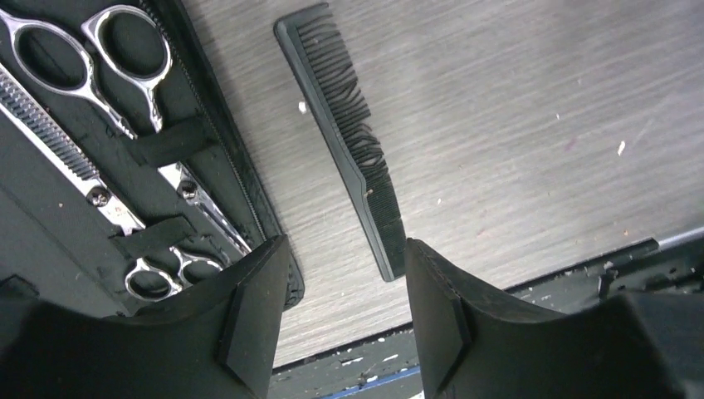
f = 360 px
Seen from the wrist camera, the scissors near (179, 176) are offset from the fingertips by 8 cm left.
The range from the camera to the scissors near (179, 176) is 16 cm.
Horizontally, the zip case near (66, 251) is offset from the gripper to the left.
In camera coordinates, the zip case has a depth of 18 cm.
